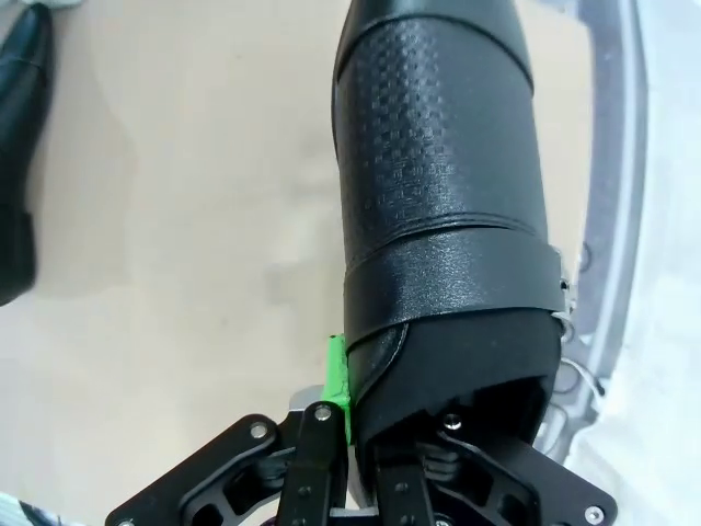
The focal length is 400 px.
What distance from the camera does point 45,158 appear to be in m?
0.26

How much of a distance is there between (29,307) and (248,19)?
1.054 ft

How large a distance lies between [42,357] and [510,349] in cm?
40.1

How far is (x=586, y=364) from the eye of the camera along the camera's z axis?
1.36 metres

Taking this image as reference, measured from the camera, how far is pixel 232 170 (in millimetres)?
281

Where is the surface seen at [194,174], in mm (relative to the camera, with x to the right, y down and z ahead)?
(-119, -76, 279)

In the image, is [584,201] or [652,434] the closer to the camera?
[584,201]

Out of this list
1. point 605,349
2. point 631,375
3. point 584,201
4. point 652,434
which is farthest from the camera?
point 605,349

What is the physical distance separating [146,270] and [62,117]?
0.517 ft

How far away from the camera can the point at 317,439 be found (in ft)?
0.31

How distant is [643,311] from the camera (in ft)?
3.84

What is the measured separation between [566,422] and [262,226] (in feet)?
5.22

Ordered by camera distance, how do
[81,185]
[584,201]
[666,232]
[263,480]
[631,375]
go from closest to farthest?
[263,480], [81,185], [584,201], [666,232], [631,375]

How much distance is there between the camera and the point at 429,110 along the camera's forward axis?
0.341 ft

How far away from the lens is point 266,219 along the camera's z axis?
291 mm

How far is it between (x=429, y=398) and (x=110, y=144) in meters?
0.31

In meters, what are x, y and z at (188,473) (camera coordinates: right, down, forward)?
(-0.040, 0.048, 0.083)

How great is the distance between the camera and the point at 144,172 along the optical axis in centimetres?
27.5

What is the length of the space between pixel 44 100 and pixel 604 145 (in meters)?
1.55

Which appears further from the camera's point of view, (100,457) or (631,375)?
(631,375)

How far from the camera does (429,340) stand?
9.4 centimetres

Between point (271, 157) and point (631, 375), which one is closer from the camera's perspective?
point (271, 157)

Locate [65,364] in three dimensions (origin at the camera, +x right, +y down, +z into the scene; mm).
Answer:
(-270, 84, 300)
